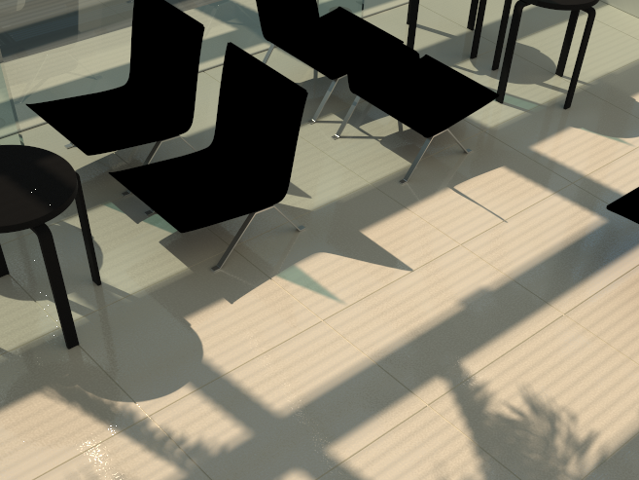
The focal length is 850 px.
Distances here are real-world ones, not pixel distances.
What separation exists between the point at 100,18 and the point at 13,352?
8.68ft

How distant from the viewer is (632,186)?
5.98m

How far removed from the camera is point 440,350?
4585 mm

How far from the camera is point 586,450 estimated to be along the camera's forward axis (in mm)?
4047

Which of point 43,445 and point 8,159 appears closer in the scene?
point 43,445

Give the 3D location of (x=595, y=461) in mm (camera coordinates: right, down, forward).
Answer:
(1358, 1056, 3993)

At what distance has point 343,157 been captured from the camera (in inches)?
240

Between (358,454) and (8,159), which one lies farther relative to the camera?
(8,159)

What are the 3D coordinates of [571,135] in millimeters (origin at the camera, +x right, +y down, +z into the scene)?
(1847, -746, 6482)

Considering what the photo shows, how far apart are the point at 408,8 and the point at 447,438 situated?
16.2 feet

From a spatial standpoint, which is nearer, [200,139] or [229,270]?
[229,270]

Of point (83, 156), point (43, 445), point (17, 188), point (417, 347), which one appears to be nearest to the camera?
point (43, 445)

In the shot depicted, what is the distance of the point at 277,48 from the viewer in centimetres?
732

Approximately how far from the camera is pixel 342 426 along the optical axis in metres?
4.12

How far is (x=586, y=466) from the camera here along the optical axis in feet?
13.0

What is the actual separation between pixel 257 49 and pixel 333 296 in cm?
294

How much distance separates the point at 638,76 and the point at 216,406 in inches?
192

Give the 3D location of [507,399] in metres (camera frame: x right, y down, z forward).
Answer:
(0.97, 0.81, 4.31)

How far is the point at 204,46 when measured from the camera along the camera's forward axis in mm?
6859

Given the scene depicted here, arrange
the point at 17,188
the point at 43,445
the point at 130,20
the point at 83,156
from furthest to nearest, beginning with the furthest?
the point at 130,20 > the point at 83,156 > the point at 17,188 > the point at 43,445

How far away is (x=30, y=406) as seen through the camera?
415 cm

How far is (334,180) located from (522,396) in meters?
2.15

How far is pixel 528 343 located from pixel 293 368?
4.34 feet
